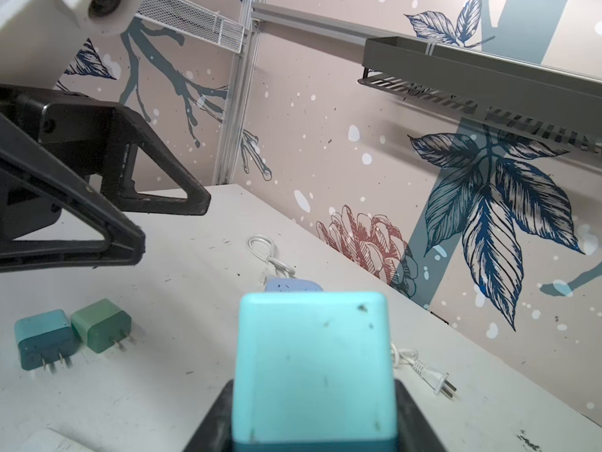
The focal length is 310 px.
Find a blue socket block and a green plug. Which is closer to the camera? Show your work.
Blue socket block: pixel (45, 335), depth ≈ 30.4 cm
Green plug: pixel (101, 322), depth ≈ 33.7 cm
Comparison: 30.4 < 33.7
Answer: blue socket block
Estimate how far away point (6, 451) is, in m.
0.24
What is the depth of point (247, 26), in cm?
77.1
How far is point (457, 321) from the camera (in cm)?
60.8
